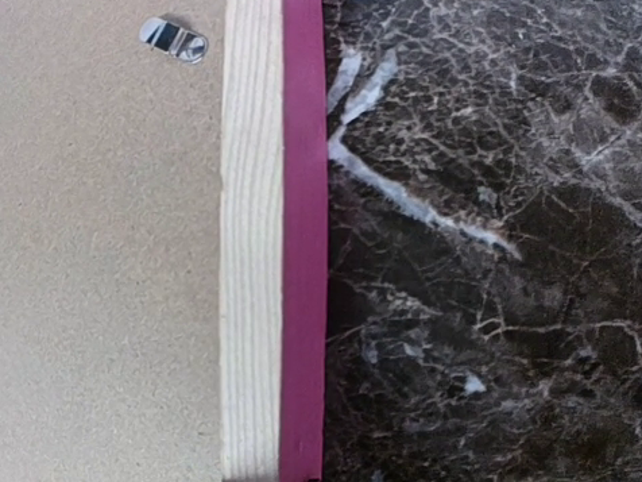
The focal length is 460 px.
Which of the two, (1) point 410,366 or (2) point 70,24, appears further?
(2) point 70,24

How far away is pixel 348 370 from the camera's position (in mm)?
96

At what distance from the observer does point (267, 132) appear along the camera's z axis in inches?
3.41

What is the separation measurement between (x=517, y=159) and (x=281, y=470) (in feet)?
0.245

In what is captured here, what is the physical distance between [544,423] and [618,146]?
54 mm

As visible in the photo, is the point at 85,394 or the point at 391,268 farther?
the point at 85,394

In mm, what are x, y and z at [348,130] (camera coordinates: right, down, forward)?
(6, -24, 100)

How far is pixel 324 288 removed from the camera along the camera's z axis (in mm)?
94

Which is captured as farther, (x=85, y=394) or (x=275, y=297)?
(x=85, y=394)

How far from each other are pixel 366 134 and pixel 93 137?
0.275 ft

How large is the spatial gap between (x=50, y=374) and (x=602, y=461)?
0.158m

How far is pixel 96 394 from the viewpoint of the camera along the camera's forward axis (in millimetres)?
120

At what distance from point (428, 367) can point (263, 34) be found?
0.075 metres

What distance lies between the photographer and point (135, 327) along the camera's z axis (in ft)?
0.373

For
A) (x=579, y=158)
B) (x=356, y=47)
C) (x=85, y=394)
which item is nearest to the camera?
(x=579, y=158)

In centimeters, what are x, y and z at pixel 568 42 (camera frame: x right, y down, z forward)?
(5.1, -4.0, 7.9)

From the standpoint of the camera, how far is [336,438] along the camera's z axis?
0.316 feet

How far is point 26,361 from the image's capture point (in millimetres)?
139

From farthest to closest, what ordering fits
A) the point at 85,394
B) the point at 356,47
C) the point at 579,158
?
the point at 85,394 > the point at 356,47 > the point at 579,158

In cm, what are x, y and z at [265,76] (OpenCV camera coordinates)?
(-1.1, -3.3, 8.8)

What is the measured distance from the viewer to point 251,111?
0.290 feet

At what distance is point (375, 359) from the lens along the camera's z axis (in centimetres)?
9.4

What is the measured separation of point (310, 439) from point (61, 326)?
0.299 ft
